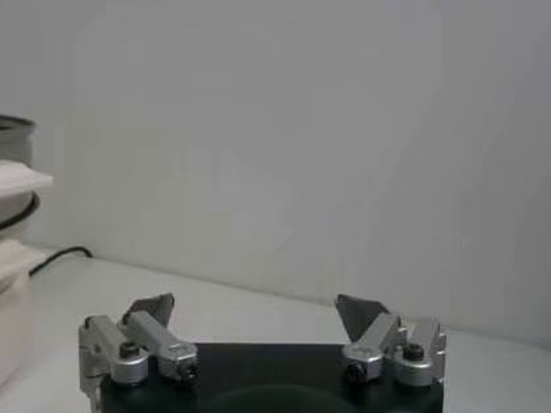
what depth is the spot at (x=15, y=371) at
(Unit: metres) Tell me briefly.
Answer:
Roughly 0.367 m from the viewpoint.
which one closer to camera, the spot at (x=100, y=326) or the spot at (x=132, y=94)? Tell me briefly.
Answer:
The spot at (x=100, y=326).
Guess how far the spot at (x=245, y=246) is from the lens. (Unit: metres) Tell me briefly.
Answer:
Roughly 0.586 m from the viewpoint.
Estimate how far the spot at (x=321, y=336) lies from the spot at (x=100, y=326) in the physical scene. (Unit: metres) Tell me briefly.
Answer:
Just about 0.378 m.
